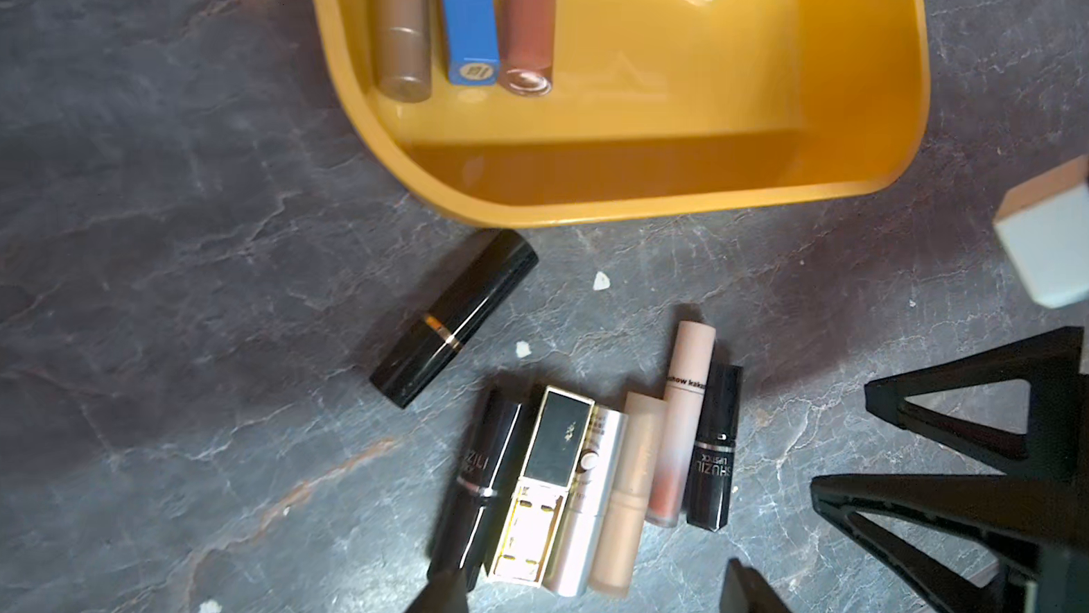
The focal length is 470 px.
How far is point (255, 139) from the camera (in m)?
0.175
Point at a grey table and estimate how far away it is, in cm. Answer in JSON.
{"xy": [150, 204], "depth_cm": 16.4}
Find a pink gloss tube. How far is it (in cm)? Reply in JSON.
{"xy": [686, 413], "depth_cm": 22.4}
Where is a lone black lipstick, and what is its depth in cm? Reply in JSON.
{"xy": [456, 315], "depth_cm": 18.4}
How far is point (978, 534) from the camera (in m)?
0.139
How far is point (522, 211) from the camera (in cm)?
14.3
